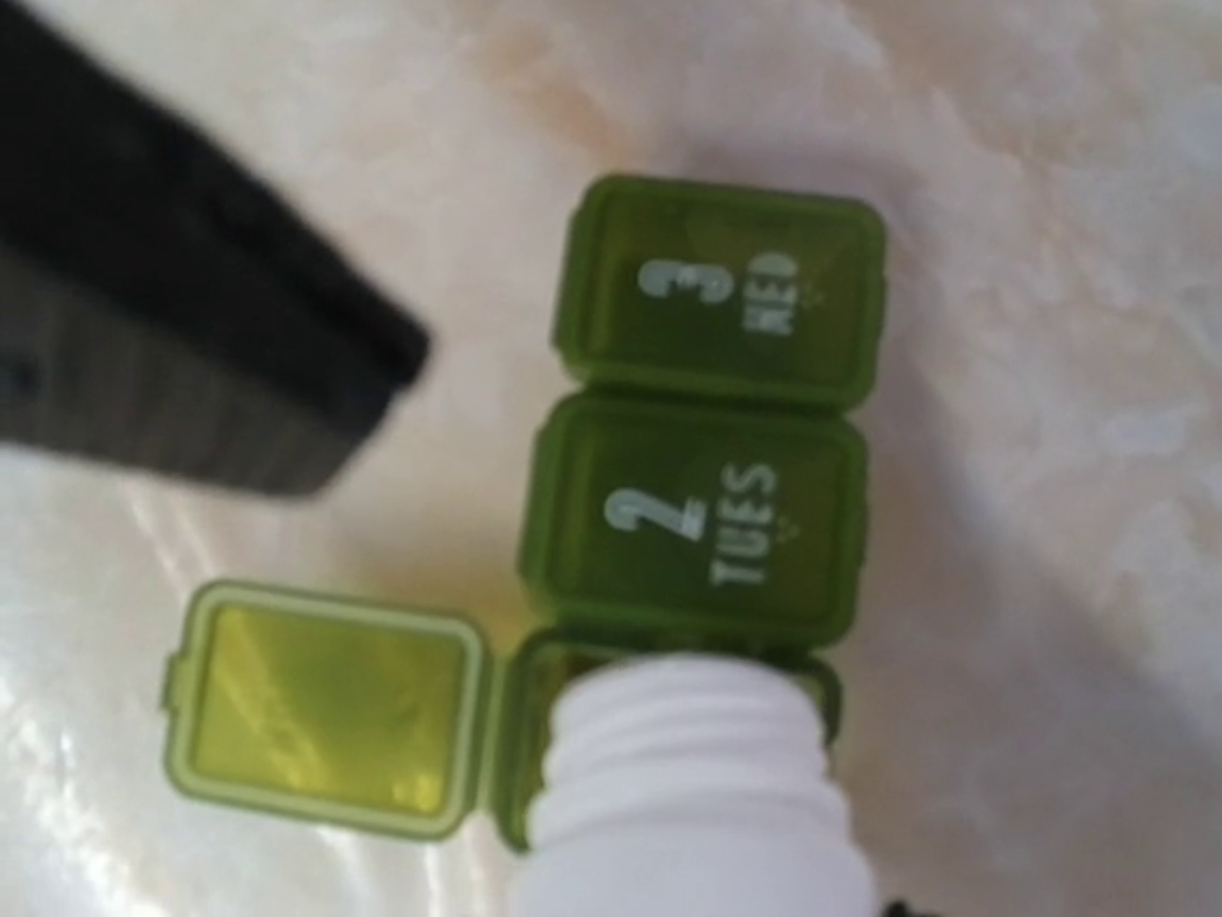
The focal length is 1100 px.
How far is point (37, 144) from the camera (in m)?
0.034
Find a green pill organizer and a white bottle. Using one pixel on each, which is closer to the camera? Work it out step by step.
Green pill organizer: at (714, 293), depth ~ 13.7 cm
White bottle: at (690, 804), depth ~ 8.4 cm
Compare the depths: 8.4 < 13.7
Closer: white bottle
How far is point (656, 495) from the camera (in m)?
0.131
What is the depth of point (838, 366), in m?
0.134
